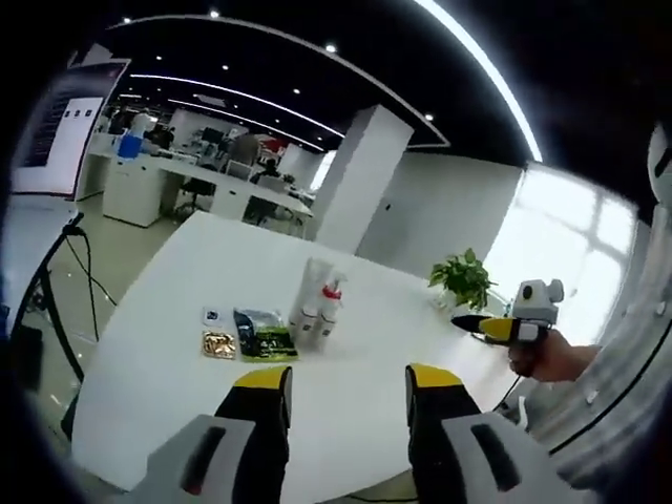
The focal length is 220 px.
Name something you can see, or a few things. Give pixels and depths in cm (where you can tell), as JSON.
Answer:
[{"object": "potted plant", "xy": [462, 278], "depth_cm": 103.4}, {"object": "skincare bottles", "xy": [314, 296], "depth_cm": 43.3}, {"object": "small white card", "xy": [212, 315], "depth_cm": 39.3}, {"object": "white table", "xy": [158, 357]}]

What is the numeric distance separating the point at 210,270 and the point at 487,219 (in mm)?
2812

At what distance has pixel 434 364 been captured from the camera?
58.1 centimetres

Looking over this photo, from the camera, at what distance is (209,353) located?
30.7 cm

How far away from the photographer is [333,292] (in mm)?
454

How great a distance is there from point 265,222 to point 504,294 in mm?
3627

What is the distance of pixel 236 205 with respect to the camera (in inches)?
81.56

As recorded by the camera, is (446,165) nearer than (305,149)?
Yes

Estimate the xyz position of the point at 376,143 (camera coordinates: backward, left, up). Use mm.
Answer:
(-2637, -409, 1650)

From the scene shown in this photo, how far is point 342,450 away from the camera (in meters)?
0.25

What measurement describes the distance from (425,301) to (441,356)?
1.798 ft

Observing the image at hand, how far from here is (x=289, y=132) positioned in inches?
195.34

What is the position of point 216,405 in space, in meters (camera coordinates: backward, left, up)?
(-0.229, 0.183, -0.197)

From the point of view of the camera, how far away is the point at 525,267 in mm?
1823

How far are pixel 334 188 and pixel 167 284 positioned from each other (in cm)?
267.5

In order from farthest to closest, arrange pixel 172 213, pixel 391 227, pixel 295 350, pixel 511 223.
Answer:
1. pixel 391 227
2. pixel 172 213
3. pixel 511 223
4. pixel 295 350

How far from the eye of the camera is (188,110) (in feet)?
12.36

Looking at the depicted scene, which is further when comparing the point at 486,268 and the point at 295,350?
the point at 486,268
